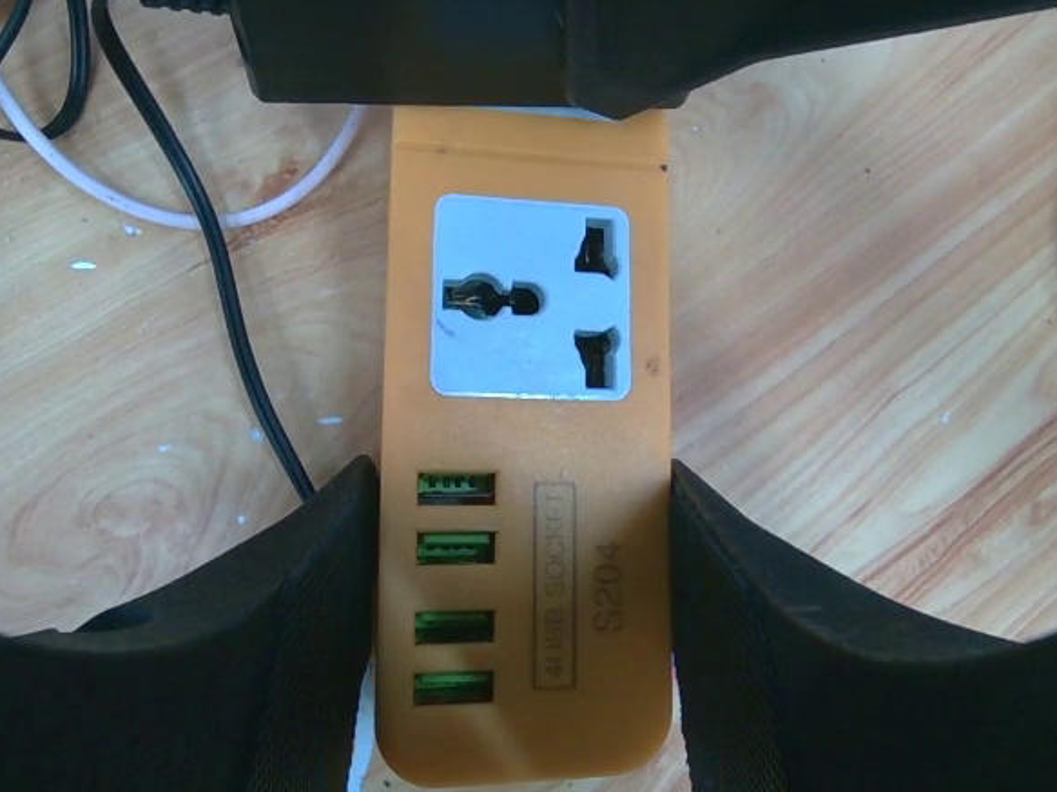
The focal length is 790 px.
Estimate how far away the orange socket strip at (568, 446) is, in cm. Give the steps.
Physical size ~ 4.7 cm
Edges: (383, 446), (669, 446)
Size in the image = 669 - 383 = 286 px
Distance = focal length * physical size / size in the image = 790 * 4.7 / 286 = 13.0 cm
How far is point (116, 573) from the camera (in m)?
0.142
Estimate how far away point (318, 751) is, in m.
0.095
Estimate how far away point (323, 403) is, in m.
0.153
